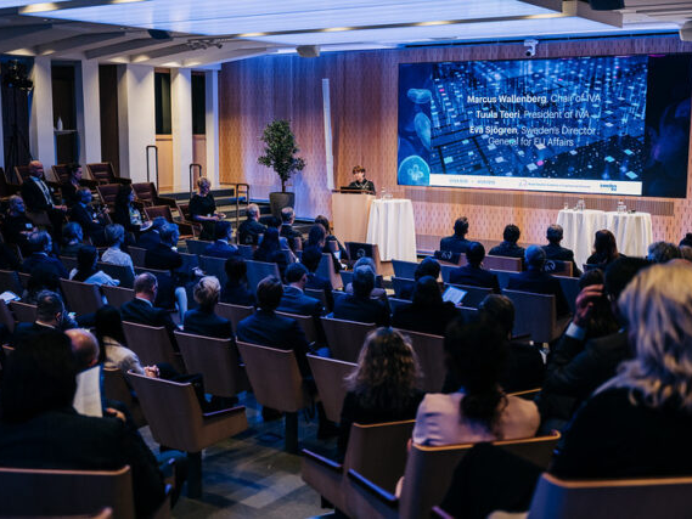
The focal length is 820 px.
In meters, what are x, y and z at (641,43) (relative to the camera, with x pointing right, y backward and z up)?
(4.49, -12.56, 3.29)

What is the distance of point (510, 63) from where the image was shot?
1352 centimetres

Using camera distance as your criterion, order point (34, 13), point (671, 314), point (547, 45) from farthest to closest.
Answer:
point (547, 45) → point (34, 13) → point (671, 314)

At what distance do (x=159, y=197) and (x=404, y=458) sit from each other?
1114cm

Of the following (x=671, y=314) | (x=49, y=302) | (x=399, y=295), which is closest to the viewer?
(x=671, y=314)

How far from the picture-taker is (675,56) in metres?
12.2

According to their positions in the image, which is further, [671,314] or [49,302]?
[49,302]

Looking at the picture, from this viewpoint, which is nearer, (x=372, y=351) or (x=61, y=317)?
(x=372, y=351)

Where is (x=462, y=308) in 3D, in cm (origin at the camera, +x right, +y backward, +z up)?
(78, -550, -32)

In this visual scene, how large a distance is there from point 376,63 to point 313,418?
10.8 m

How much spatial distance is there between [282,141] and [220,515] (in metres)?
12.0

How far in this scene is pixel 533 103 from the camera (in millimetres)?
13388

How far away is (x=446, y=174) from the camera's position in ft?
47.3

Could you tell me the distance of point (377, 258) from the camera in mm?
9569

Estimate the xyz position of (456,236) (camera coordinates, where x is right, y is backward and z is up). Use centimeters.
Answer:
(120, -893, 25)

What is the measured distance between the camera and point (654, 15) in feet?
33.3

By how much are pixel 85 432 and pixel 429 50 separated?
1283 cm

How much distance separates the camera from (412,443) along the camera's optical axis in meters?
2.79

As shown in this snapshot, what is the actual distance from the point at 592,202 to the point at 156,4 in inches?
300

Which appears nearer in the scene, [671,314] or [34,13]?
[671,314]

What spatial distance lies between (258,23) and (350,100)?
484 cm

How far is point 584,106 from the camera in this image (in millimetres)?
12960

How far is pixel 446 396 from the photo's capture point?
2755 mm
